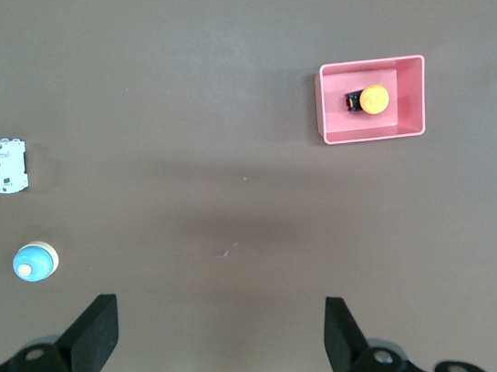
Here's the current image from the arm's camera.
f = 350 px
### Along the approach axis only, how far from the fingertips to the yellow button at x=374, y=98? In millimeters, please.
I'd say 307 millimeters.

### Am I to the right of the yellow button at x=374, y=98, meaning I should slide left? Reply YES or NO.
NO

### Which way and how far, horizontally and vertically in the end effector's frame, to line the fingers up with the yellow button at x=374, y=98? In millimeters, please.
It's 178 millimeters right and 127 millimeters up.

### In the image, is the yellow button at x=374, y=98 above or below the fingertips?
The yellow button at x=374, y=98 appears above the fingertips in the image.

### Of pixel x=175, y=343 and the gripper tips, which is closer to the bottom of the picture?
Pixel x=175, y=343 is closer to the bottom edge than the gripper tips.

